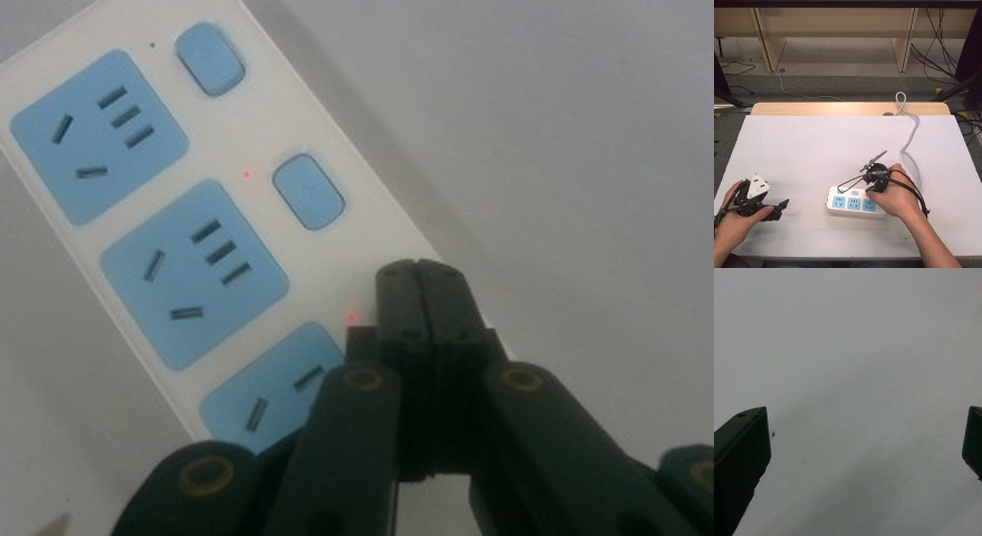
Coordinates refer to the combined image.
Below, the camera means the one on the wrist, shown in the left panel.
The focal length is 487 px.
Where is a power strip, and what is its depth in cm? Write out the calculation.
Location: (150, 240)
Opposite edges: (92, 285), (334, 121)
Span in pixels = √((334 − 92)² + (285 − 121)²) = 292 px
Actual span ≈ 6.9 cm
Distance = focal length × actual span / span in pixels = 487 × 6.9 / 292 = 11.5 cm
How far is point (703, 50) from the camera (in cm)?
14.8
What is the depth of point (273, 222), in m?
0.114
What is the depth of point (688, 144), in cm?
14.5
